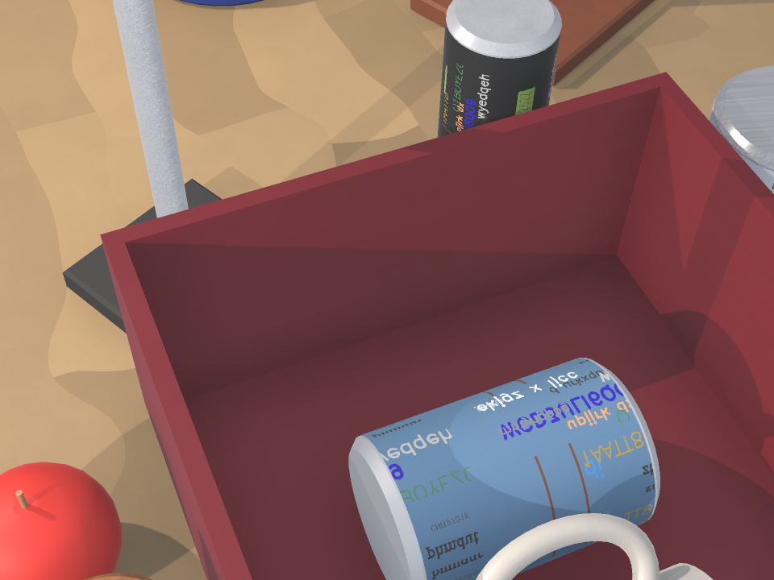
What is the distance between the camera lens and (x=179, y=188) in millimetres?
534

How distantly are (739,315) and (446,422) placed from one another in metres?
0.149

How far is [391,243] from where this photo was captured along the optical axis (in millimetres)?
517

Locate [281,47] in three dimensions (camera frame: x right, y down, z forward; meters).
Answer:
(-0.065, -0.150, 0.711)

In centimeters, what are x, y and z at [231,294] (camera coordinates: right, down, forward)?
(-6.7, 0.2, 49.8)

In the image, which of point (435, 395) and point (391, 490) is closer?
point (391, 490)

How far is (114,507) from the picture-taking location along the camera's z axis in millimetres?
470

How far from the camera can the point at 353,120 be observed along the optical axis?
2.199ft

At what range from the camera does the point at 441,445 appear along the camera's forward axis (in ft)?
1.453

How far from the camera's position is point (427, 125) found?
0.669 m

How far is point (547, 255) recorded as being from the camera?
57.5 centimetres

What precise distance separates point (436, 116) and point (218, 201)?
0.242 meters

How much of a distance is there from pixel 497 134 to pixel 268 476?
183 millimetres

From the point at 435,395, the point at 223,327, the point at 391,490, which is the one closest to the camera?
the point at 391,490

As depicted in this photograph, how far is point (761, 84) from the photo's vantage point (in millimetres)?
529

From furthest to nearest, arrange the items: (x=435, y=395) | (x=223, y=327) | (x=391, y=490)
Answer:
(x=435, y=395) → (x=223, y=327) → (x=391, y=490)

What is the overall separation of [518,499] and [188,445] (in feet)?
0.425

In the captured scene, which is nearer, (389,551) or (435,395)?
(389,551)

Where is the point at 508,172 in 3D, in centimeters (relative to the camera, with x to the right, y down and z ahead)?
(5.4, -5.2, 51.3)

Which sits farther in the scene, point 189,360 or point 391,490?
point 189,360

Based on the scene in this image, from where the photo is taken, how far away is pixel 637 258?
581 millimetres

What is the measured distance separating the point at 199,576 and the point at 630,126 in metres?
0.277

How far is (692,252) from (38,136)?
37.1 cm
